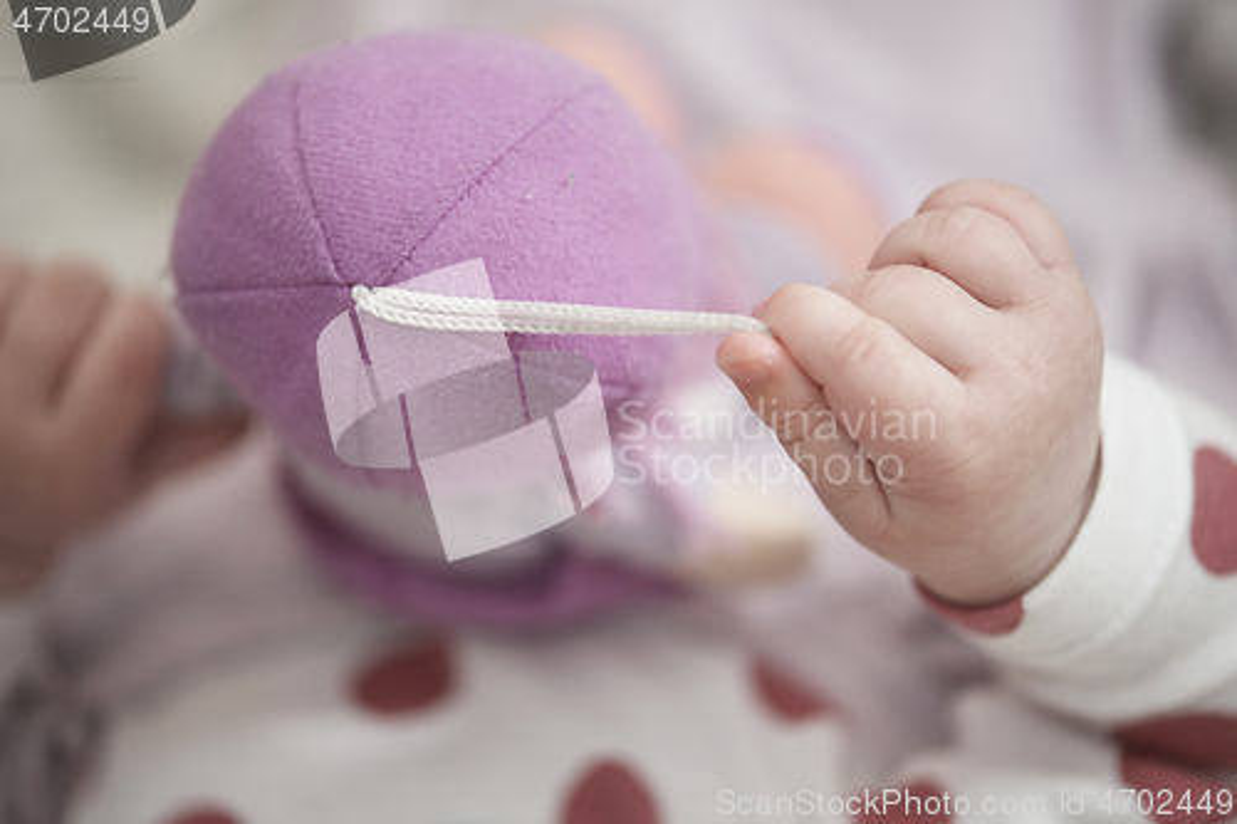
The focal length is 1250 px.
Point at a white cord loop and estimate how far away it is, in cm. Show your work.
Position in the image: (535, 315)
Endpoints: (357, 305), (768, 330)
Apparent span = sqrt((768 - 357)^2 + (330 - 305)^2) = 412 px
Physical span ≈ 5.8 cm
Distance from the camera = focal length * physical span / apparent span = 1250 * 5.8 / 412 = 17.6 cm
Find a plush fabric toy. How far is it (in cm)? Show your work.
Position in the image: (414, 216)
Endpoints: (429, 33), (439, 612)
Apparent span = sqrt((439 - 429)^2 + (612 - 33)^2) = 579 px
Physical span ≈ 8.5 cm
Distance from the camera = focal length * physical span / apparent span = 1250 * 8.5 / 579 = 18.4 cm
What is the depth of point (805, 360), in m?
0.18
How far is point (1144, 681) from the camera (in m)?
0.23
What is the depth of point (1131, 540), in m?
0.21
